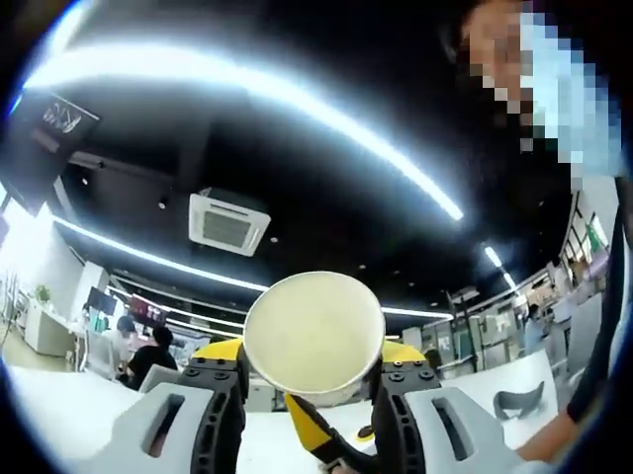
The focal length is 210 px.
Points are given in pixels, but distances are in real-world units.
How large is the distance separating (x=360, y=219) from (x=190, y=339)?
16.922ft

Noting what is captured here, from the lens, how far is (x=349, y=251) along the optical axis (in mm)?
3075

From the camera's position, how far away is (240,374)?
77 mm

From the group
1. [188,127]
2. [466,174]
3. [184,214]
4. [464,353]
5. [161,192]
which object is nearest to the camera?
[464,353]

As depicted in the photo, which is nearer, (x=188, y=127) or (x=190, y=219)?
(x=188, y=127)

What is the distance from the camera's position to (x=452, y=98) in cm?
119.7

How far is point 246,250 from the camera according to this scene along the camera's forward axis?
285.9 centimetres

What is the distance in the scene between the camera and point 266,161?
1.926m

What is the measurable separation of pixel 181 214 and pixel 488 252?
17.062 ft

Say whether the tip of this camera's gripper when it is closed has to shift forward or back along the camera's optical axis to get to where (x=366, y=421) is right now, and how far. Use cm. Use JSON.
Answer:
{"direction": "forward", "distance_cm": 52.2}

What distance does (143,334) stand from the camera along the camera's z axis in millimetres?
2120

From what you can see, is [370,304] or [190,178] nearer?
[370,304]

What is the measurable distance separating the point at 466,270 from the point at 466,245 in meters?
0.971

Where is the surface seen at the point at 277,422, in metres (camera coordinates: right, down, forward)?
(-0.156, 0.764, 0.669)

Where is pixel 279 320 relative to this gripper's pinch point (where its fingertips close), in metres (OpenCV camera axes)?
(-0.015, -0.012, -0.020)

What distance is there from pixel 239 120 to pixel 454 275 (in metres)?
4.529

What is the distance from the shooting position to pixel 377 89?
51.14 inches

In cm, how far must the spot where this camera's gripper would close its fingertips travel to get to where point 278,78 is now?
182.5

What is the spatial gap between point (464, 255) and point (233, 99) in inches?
161.06

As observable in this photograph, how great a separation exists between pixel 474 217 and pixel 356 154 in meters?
2.033

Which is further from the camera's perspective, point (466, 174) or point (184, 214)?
point (184, 214)

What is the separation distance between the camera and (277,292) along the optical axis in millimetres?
111

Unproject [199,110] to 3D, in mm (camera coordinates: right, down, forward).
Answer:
(-1050, -1268, 1411)

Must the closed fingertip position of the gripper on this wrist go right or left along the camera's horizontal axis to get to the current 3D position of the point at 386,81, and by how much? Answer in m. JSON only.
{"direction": "right", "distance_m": 0.598}

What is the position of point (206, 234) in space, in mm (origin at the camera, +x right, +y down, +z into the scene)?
(-1460, -177, 2599)

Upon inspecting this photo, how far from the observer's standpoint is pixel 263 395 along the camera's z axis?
2.323m

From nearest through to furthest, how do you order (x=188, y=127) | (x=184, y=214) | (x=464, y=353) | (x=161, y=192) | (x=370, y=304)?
1. (x=370, y=304)
2. (x=464, y=353)
3. (x=188, y=127)
4. (x=161, y=192)
5. (x=184, y=214)
